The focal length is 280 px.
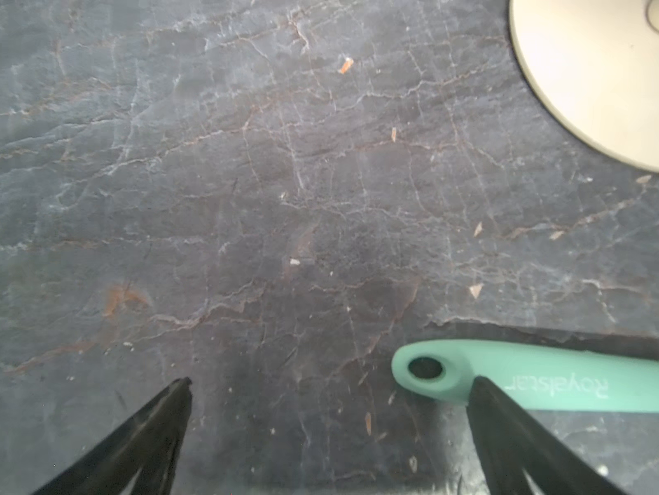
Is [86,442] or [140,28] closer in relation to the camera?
[86,442]

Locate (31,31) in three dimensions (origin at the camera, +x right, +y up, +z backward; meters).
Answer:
(-0.147, 0.099, -0.132)

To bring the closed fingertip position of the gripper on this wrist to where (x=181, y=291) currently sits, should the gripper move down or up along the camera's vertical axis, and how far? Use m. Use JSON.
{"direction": "up", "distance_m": 0.031}

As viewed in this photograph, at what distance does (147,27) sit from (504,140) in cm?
17.7

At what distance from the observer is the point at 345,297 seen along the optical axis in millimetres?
116

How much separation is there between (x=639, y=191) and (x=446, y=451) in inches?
5.22

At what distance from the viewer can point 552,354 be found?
0.338 feet

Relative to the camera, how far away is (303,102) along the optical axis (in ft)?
0.415

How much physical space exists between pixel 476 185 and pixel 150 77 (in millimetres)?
158

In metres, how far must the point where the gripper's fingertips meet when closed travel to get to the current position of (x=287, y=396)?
0.023

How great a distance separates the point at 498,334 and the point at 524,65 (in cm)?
11.5

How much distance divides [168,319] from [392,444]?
0.101 m

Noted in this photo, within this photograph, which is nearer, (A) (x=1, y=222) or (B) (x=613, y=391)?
(B) (x=613, y=391)

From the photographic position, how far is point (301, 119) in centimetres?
12.5

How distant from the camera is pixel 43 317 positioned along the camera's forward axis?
11.6cm

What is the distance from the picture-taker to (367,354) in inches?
4.44

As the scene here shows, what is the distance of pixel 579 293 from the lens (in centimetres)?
11.5

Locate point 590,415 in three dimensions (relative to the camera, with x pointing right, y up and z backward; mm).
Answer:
(102, -61, -109)

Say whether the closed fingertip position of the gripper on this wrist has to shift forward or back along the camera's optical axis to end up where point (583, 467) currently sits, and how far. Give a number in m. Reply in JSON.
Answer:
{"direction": "back", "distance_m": 0.035}

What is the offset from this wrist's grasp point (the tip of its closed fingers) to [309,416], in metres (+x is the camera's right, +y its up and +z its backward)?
(-0.007, -0.014, -0.014)

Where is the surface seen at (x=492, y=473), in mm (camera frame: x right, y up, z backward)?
(48, -63, -84)

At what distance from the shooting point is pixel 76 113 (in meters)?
0.127

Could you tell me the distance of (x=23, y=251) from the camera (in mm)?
119

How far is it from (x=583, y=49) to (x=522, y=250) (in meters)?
0.094
